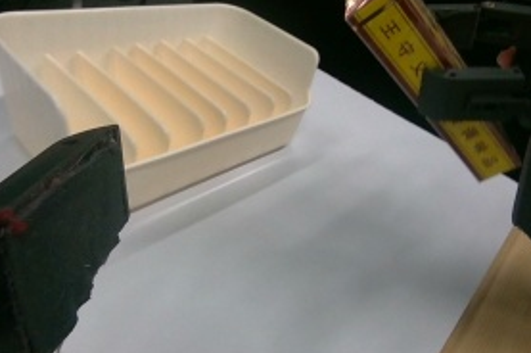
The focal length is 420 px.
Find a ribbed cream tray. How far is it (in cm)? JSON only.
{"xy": [186, 71], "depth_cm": 36.1}
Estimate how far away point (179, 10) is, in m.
0.392
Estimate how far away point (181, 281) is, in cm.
25.6
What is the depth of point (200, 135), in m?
0.298
